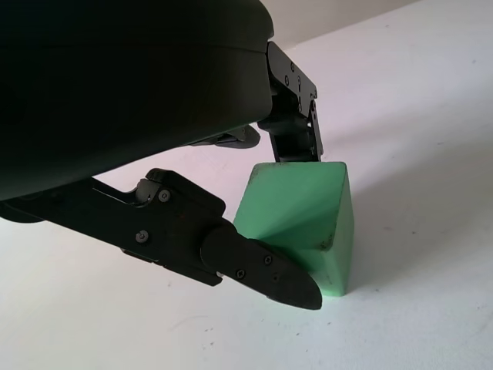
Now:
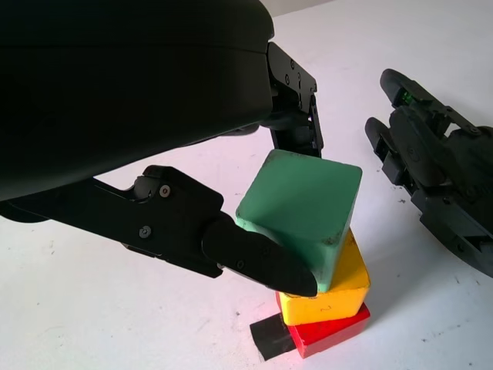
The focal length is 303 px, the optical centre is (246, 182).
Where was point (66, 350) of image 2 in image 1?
[222, 359]
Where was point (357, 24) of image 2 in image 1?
out of view
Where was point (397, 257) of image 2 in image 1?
out of view
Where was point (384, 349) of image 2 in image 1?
out of view
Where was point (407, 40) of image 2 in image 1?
out of view
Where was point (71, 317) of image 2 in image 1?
[224, 308]
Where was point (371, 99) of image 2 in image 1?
out of view
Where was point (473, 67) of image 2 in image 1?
out of view
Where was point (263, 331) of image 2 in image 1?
out of view
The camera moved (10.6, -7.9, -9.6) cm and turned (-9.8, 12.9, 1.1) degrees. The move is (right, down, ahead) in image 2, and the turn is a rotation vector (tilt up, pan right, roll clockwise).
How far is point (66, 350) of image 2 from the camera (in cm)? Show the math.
Same point in image 1: (222, 359)
Lens distortion: small
With the camera's turn undone = (222, 359) rotated by (9.8, -12.9, -1.1) degrees = (159, 302)
Shift in x = 159 - 66 = 93 px
Pixels from centre = 159 - 246 = -87 px
Depth = (focal length * move right - pixels from centre * move ahead) / shift = (303 * 10.6 - (-87) * (-9.6)) / 93 = (3211.8 - 835.2) / 93 = 2376.6 / 93 = 25.6 cm
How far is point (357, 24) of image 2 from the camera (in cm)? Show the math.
Same point in image 1: out of view, so can't triangulate
Depth by eye: about 45.3 cm
